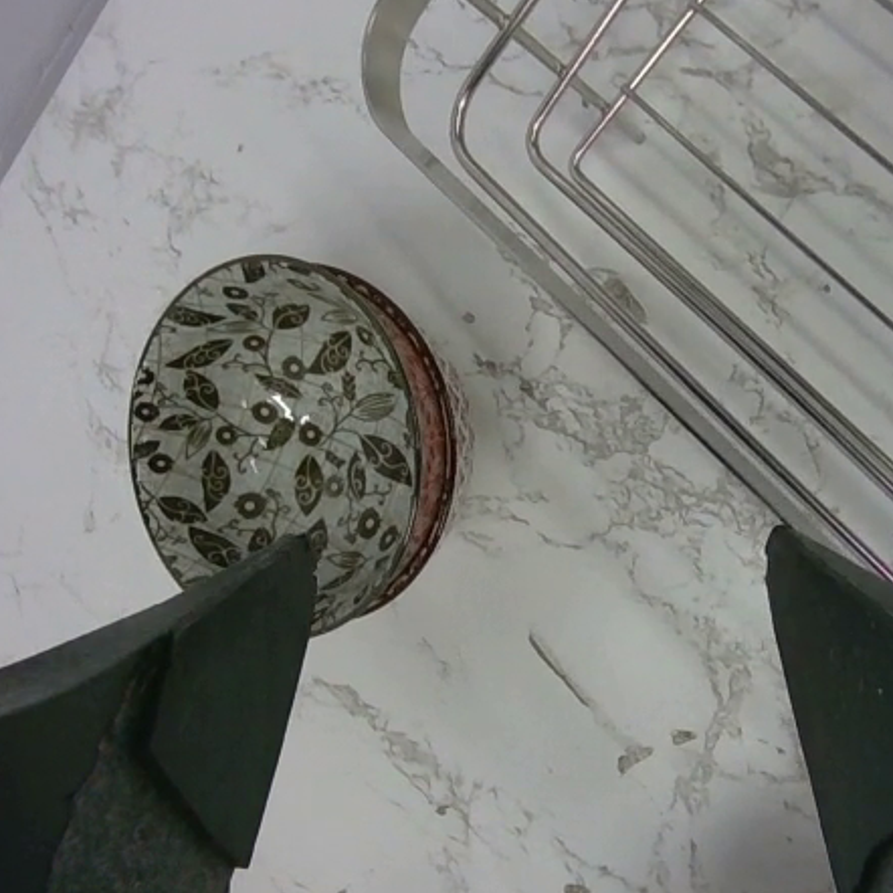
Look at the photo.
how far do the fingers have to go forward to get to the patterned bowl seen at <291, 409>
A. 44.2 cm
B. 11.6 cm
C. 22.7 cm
B
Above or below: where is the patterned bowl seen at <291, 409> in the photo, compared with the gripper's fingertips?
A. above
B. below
A
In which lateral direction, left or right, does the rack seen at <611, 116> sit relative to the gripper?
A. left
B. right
B
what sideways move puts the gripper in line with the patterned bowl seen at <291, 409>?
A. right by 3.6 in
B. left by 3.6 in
B
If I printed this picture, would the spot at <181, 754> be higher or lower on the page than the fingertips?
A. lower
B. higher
A
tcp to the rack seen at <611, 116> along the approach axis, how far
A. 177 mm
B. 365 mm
A
